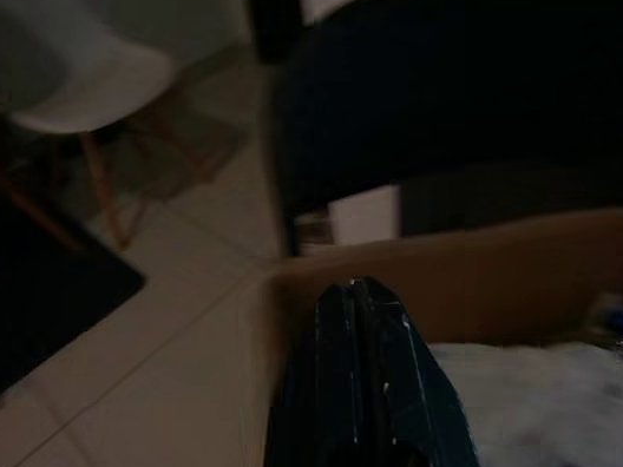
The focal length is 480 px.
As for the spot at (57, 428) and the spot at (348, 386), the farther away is the spot at (57, 428).
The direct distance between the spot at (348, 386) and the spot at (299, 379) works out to 0.9 centimetres.
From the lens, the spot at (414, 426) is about 6.6 centimetres away.
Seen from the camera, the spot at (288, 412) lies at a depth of 7.3 centimetres.
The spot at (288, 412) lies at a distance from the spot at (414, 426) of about 1.9 centimetres.
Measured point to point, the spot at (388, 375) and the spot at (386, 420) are 0.8 centimetres apart.
